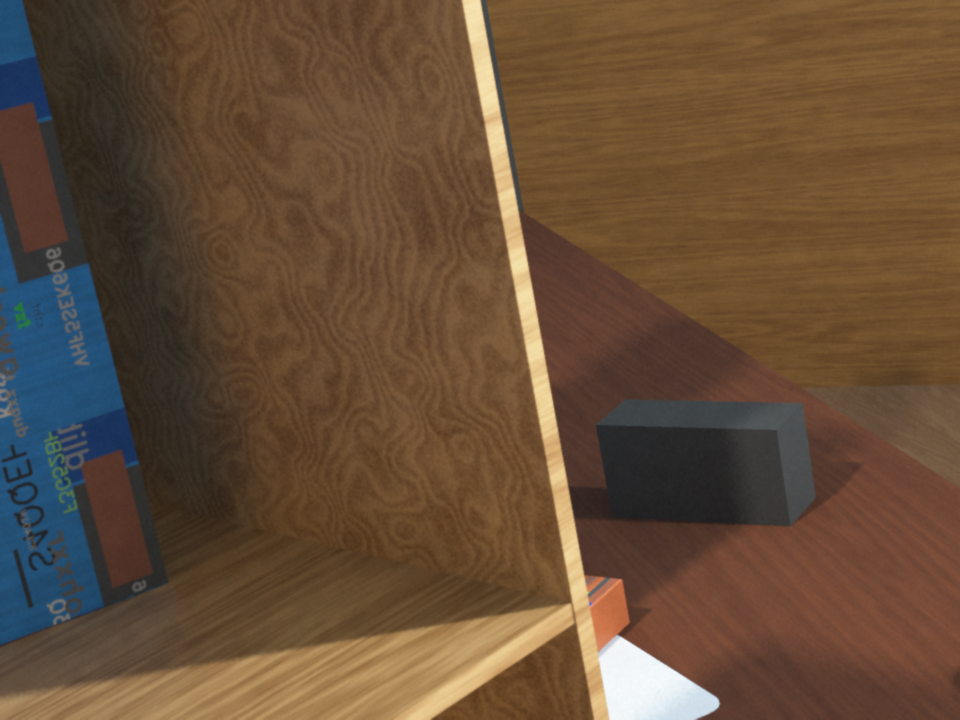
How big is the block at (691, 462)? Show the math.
Real size ≈ 12.6 cm
Edge pixels: (602, 460), (810, 465)
Apparent size = sqrt((810 - 602)^2 + (465 - 460)^2) = 208 px
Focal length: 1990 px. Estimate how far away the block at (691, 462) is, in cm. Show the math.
Depth = focal length * real size / apparent size = 1990 * 12.6 / 208 = 120.5 cm
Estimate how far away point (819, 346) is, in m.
4.045
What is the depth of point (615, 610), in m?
1.067
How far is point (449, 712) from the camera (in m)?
0.612
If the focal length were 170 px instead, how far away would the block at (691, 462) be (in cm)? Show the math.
Depth = focal length * real size / apparent size = 170 * 12.6 / 208 = 10.3 cm
